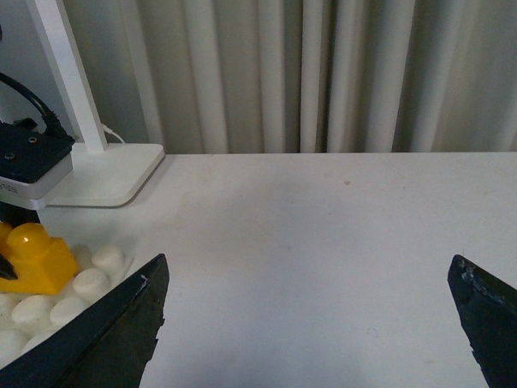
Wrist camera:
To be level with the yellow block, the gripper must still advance 12 centimeters.
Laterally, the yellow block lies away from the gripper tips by 19 centimeters left.
